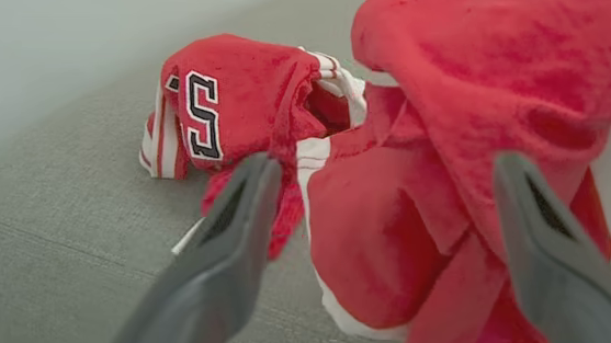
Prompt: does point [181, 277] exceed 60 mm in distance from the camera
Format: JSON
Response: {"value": true}

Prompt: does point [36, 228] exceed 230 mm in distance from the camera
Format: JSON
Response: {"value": true}

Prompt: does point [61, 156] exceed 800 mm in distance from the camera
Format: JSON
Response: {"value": false}

